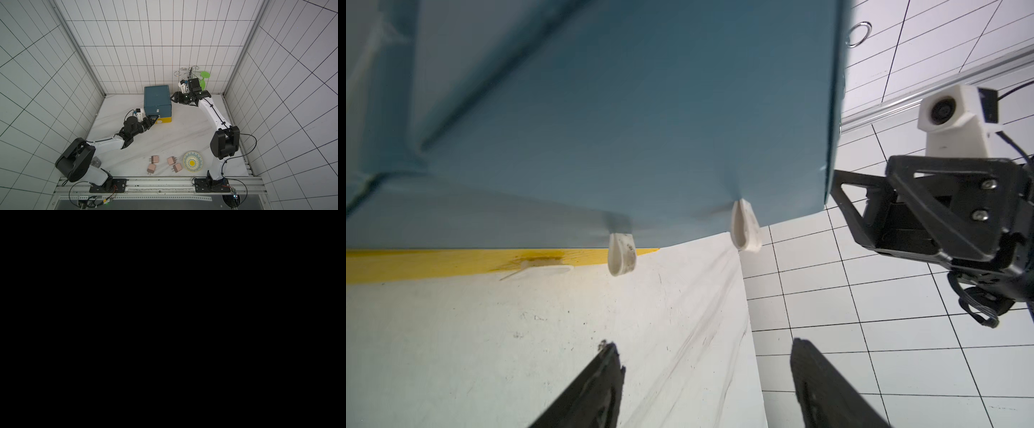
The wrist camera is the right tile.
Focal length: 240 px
Prompt: Report the teal-blue plastic drawer box near (x=644, y=129)'s offset above or below the gripper's aim line in the end effector's frame. I need it in centimetres.
Response: 8.0 up

Prompt: From the wrist camera view, is the teal-blue plastic drawer box near (x=644, y=129) on the gripper's left side?
Response: Yes

